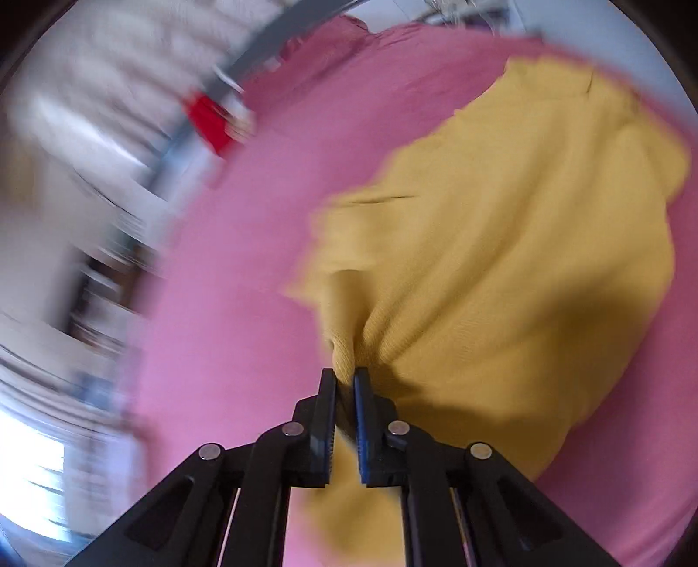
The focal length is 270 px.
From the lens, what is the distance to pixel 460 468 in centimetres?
5.9

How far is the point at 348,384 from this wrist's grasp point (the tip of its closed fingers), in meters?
0.02

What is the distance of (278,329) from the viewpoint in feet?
0.78

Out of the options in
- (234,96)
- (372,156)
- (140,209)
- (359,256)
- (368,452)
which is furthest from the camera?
(140,209)

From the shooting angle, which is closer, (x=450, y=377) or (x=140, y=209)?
(x=450, y=377)

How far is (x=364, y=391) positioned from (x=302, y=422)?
0.03 meters

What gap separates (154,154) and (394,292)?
1872 millimetres

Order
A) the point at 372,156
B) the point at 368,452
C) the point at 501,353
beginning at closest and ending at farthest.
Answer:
1. the point at 368,452
2. the point at 501,353
3. the point at 372,156

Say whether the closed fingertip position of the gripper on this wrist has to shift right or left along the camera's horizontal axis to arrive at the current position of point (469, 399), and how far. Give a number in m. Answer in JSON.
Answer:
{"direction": "right", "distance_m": 0.055}

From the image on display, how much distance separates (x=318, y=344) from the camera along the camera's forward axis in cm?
19.9

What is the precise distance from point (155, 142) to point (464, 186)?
71.98 inches

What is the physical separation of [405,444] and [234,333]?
0.26m

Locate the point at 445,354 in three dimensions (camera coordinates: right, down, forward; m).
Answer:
(0.047, 0.023, 0.118)

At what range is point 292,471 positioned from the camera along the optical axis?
0.216ft

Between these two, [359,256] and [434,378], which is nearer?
[434,378]

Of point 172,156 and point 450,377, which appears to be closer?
point 450,377

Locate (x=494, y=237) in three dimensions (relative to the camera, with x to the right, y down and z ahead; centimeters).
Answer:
(7.7, -3.4, 11.9)

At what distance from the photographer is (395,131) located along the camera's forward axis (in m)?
0.26

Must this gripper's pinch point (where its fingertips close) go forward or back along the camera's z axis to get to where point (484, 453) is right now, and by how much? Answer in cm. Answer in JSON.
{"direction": "back", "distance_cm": 6.9}

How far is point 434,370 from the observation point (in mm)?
119

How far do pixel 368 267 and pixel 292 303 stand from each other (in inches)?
3.83

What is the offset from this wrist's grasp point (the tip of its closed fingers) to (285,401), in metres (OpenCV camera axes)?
(-0.046, 0.038, 0.066)

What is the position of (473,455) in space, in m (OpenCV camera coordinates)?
(0.036, 0.042, 0.061)

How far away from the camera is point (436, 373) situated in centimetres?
11.8

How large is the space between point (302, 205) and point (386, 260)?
191mm

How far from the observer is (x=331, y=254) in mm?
207

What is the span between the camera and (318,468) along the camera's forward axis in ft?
0.22
